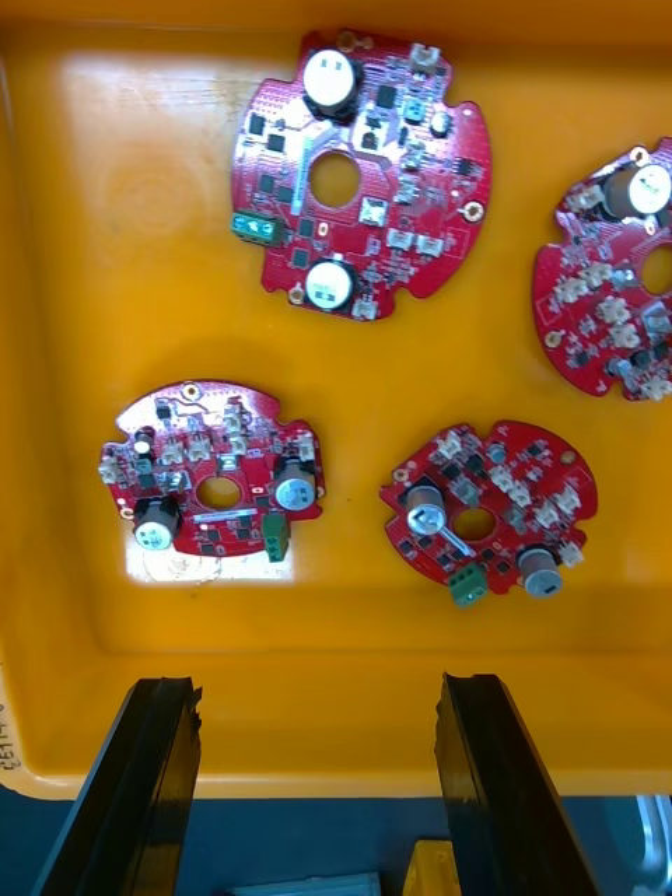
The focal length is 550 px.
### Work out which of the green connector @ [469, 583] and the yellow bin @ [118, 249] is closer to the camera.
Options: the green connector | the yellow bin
the yellow bin

